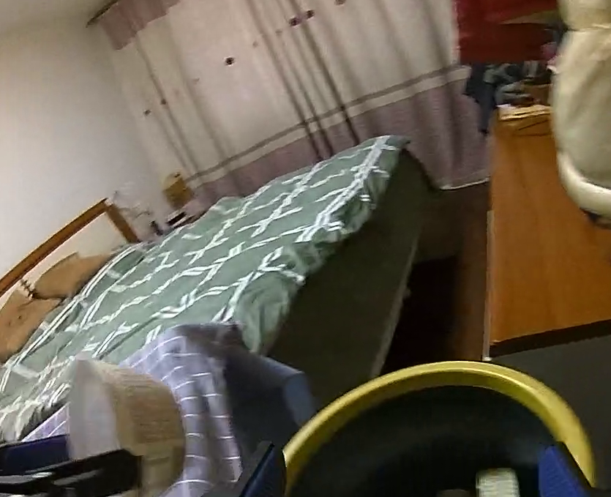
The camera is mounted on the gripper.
which one closer to camera, the spot at (x=331, y=349) or the spot at (x=304, y=145)? Answer: Should be the spot at (x=331, y=349).
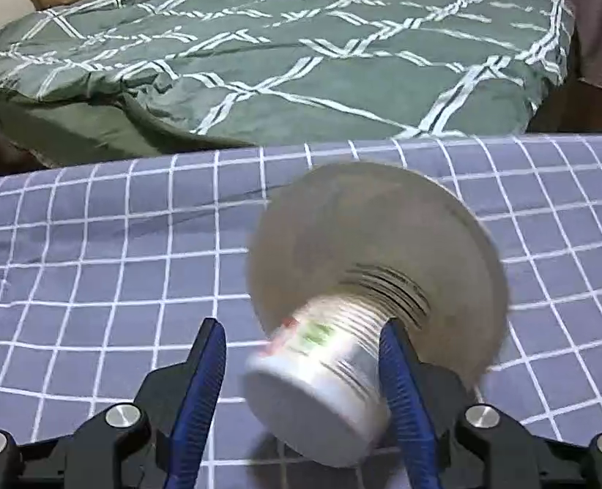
which one closer to camera, the spot at (x=581, y=280) or the spot at (x=17, y=12)? Answer: Should be the spot at (x=581, y=280).
